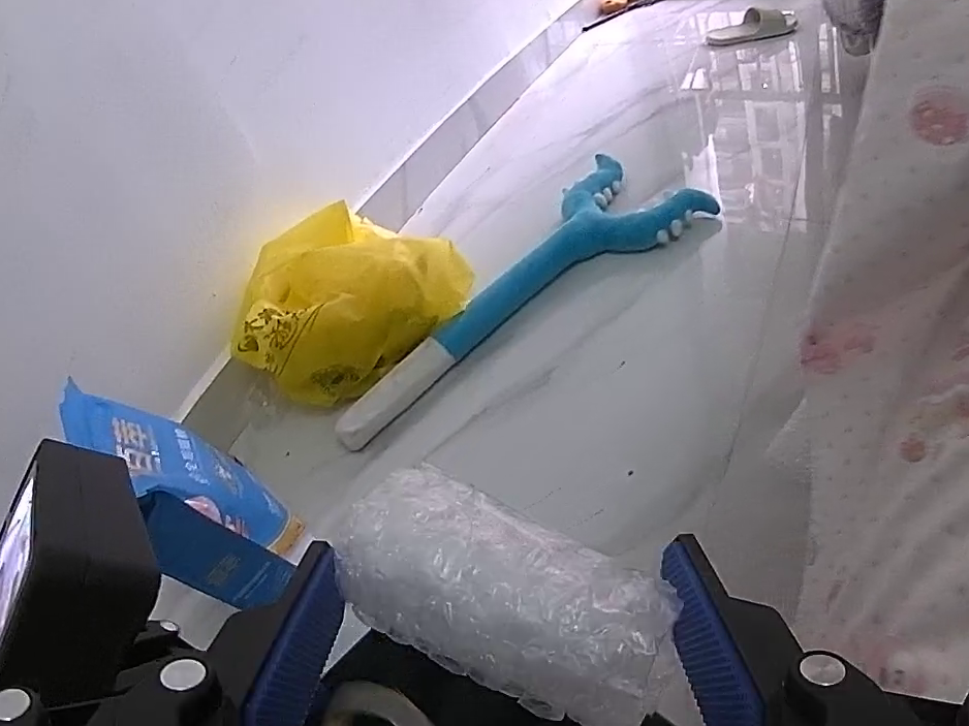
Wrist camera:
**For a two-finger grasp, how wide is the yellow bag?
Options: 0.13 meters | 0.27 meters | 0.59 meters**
0.27 meters

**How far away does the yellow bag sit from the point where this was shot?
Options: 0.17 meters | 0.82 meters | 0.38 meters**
0.82 meters

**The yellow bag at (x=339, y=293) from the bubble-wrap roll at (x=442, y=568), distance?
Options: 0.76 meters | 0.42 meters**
0.76 meters

